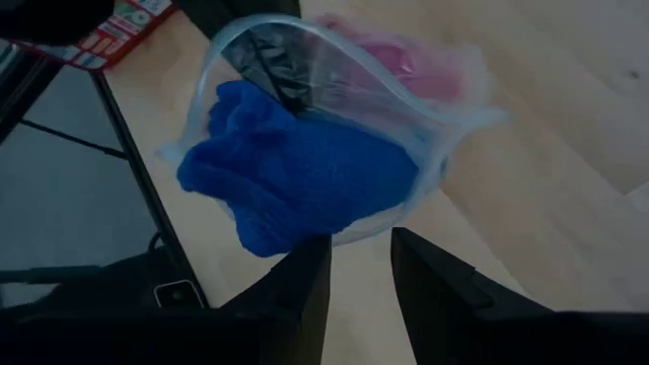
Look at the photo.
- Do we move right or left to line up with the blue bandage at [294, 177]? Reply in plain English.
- left
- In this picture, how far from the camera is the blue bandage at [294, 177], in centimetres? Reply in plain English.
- 10.4 cm from the camera.
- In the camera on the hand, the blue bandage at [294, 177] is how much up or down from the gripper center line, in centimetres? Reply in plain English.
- Should be 2.1 cm up.
